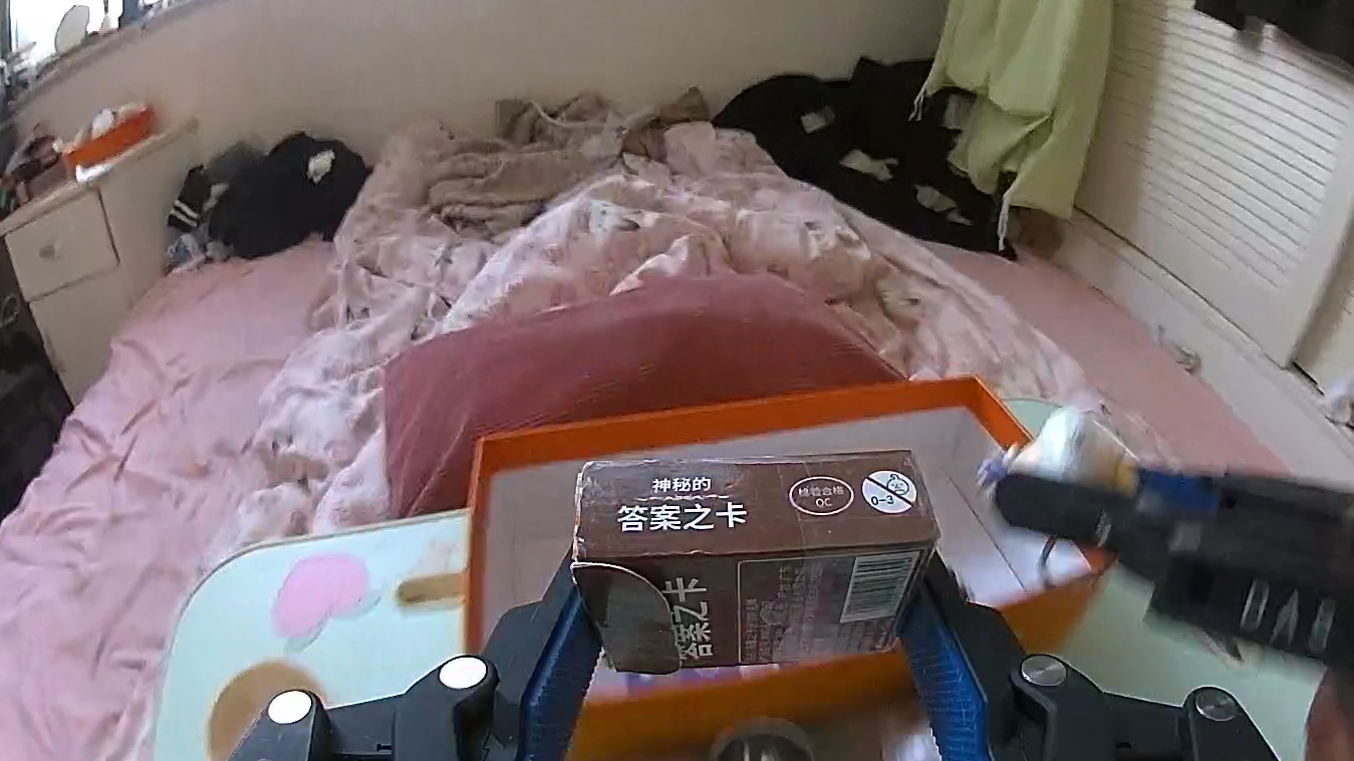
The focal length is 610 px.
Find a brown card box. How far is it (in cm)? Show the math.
Location: (698, 562)
Endpoints: (573, 569), (926, 555)
Apparent span = √((926 - 573)² + (569 - 555)²) = 353 px
Real span ≈ 5.5 cm
Depth = focal length · real span / apparent span = 610 · 5.5 / 353 = 9.5 cm
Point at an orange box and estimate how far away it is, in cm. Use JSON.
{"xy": [630, 716], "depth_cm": 16.3}
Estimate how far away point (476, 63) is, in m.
1.007
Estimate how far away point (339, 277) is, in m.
0.734
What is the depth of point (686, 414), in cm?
26.1
